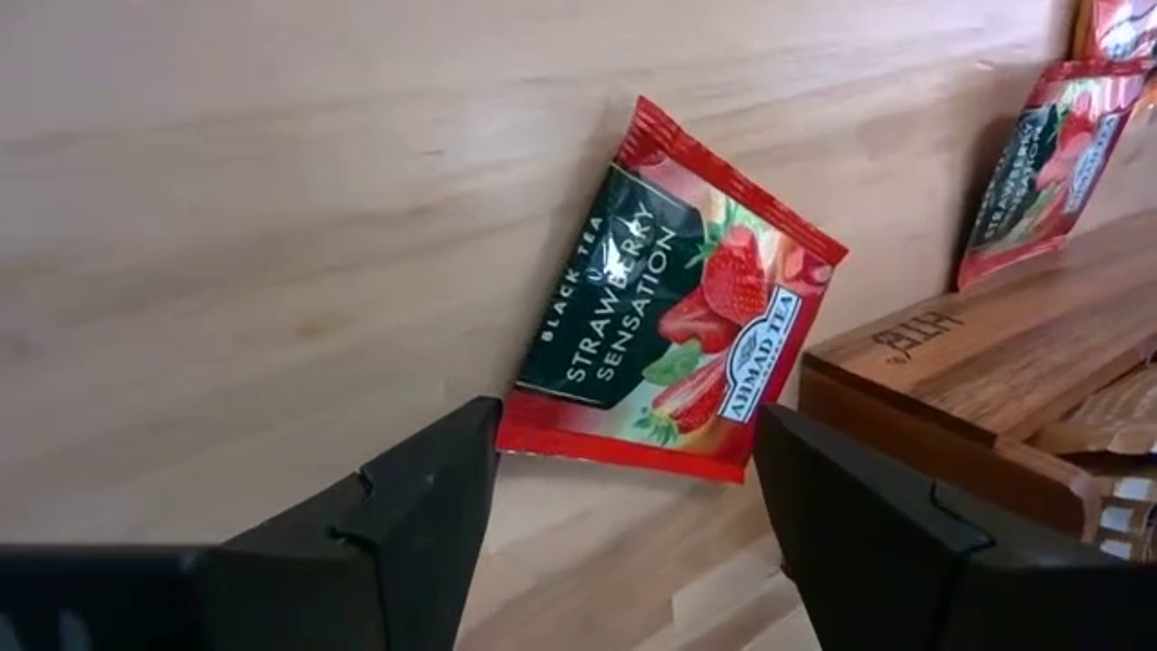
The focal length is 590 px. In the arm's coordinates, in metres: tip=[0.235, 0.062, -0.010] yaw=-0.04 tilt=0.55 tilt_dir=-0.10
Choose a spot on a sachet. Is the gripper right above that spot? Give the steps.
Sachet: pixel (673, 297)
Spot straight below the gripper: (636, 433)
Offset right in the picture ≈ 0.002 m
Offset up in the picture ≈ 0.028 m
Picture right, in the arm's axes = (cos(yaw), sin(yaw)) = (cos(-0.04), sin(-0.04)) = (0.999, -0.040)
Picture up, in the arm's axes = (-sin(yaw), cos(yaw)) = (0.040, 0.999)
Move = offset right × picture right + offset up × picture up = 0.002 × (0.999, -0.040) + 0.028 × (0.040, 0.999) = (0.003, 0.028) m
New position = tip + move = (0.235, 0.062) + (0.003, 0.028) = (0.238, 0.090) m
Length of the move = √(0.003² + 0.028²) = 0.028 m
Lined up (within 0.02 m)? 0.028 ≥ 0.02, so no
